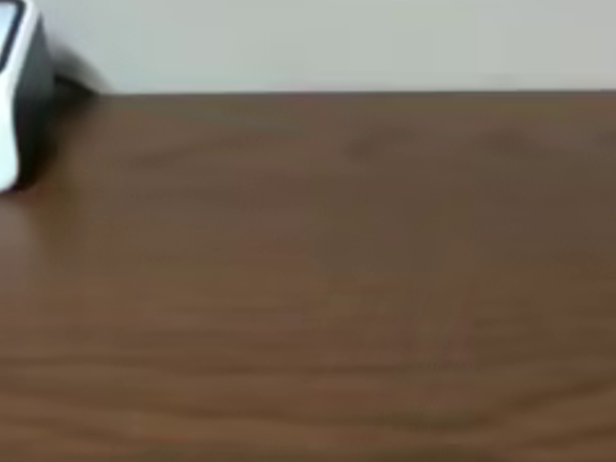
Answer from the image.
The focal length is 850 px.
Operator: What's the additional depth of point (322, 35) compared with point (437, 264)? No need to be exact.
Robot: I'd say 16cm.
Operator: How far would I have to move to get from point (123, 304) to point (322, 35) in a straight line? No need to be exact.
Robot: About 26cm, straight-line.
Operator: Camera-to-point (257, 330) range? No need to be exact.
Robot: Approximately 39cm.
Operator: Can you see whether point (97, 194) or point (123, 304) is farther from the camera?
Robot: Point (97, 194) is the more distant one.
Operator: How far off is point (541, 411) from whoever took this picture? No need to be exact.
Robot: It's about 34cm away.
Operator: Is point (549, 353) at less than 80cm from the camera? (Y/N)
Robot: Y
